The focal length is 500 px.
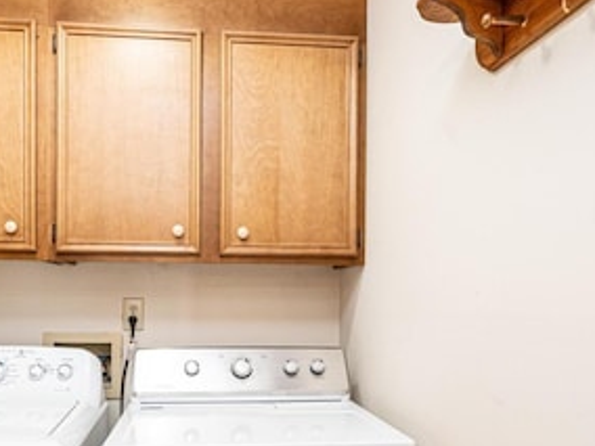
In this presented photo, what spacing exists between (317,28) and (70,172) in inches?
39.2

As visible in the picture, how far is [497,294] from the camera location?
1.06m

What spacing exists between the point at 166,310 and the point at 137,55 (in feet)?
3.03

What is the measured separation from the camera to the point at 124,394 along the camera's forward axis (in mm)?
1813

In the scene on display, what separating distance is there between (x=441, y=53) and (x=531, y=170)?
49 centimetres

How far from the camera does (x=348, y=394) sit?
5.73 feet

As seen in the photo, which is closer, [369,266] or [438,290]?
[438,290]

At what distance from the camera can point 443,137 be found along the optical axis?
4.38 ft

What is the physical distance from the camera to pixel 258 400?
1654 mm

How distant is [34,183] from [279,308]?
40.1 inches

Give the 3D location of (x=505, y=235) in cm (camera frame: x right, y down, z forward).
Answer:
(40, 4, 105)

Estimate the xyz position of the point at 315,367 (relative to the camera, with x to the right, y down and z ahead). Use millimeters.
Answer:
(56, 529, 1761)

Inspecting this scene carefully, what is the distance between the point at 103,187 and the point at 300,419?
99 centimetres

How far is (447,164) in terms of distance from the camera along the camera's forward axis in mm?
1305

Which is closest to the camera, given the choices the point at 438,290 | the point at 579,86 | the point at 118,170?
the point at 579,86

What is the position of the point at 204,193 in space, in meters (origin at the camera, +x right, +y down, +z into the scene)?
(-0.33, -0.09, 1.73)

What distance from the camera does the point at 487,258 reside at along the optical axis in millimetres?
1106

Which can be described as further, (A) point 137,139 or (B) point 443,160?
(A) point 137,139

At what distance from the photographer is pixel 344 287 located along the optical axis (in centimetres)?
203

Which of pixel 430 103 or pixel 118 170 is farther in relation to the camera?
pixel 118 170

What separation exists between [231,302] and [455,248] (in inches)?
40.0

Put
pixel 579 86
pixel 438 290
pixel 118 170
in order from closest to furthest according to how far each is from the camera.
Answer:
pixel 579 86 < pixel 438 290 < pixel 118 170

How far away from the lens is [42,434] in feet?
3.52
